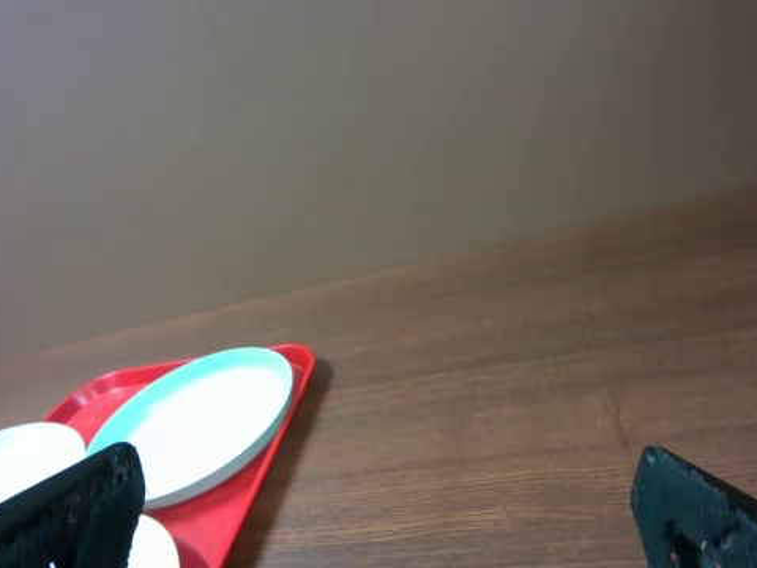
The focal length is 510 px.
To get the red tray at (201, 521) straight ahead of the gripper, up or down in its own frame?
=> down
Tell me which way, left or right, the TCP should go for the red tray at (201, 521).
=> left
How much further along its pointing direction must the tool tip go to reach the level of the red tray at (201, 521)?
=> approx. 175 millimetres
